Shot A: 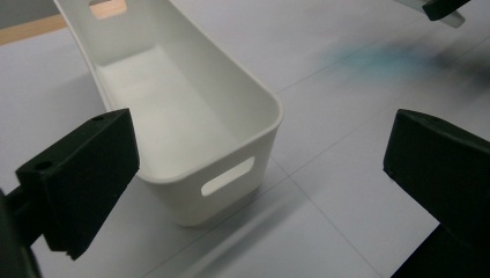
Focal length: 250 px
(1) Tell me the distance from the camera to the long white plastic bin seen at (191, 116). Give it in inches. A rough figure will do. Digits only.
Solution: 11
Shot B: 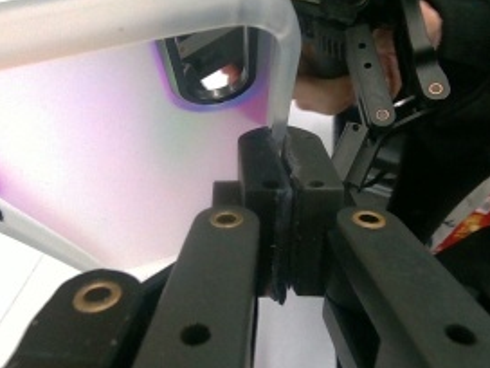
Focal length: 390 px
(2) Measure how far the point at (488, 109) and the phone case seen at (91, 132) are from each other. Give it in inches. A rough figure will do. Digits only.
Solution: 11
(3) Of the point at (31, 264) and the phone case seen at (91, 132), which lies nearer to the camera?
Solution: phone case seen at (91, 132)
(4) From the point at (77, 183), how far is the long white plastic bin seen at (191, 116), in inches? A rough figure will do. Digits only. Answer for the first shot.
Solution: 9
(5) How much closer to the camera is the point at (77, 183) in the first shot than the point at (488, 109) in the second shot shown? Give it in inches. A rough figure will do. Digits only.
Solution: 8
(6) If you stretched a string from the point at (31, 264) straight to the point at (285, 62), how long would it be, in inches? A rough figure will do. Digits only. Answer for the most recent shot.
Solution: 9
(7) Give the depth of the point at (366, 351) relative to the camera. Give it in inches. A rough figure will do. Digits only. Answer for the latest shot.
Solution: 3
